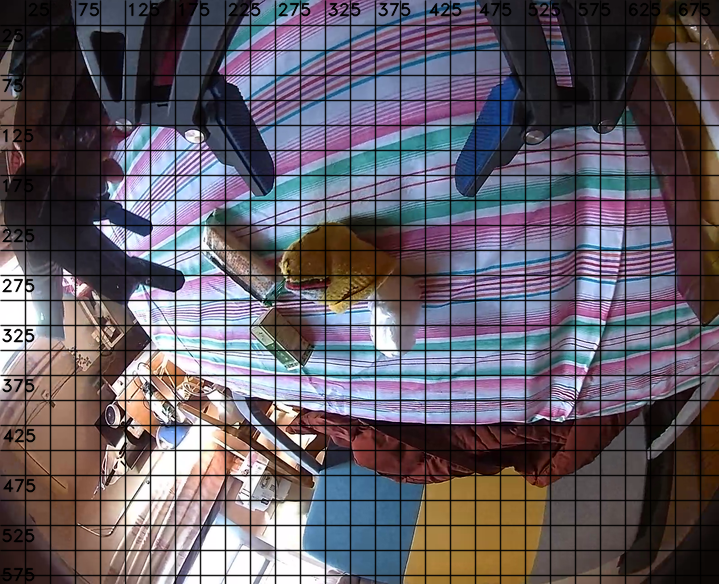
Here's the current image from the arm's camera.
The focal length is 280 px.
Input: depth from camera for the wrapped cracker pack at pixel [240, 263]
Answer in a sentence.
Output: It's roughly 25.3cm from the lens.
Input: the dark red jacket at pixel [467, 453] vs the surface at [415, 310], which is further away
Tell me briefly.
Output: Probably the dark red jacket at pixel [467, 453].
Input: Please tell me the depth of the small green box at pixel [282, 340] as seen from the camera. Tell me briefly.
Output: About 29.2cm.
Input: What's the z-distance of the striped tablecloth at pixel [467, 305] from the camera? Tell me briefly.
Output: Somewhere near 21.8cm.
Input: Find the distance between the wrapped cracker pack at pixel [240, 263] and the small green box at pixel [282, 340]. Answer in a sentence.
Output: They're about 9.9cm apart.
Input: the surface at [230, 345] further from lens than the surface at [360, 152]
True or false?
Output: True
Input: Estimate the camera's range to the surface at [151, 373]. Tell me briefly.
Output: 125.6cm from the camera.
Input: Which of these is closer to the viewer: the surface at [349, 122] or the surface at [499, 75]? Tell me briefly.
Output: The surface at [499, 75], by the look of it.
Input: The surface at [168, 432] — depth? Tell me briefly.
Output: About 132.5cm from the camera.
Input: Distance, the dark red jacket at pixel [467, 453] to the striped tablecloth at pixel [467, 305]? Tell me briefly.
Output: Close to 33.3cm.
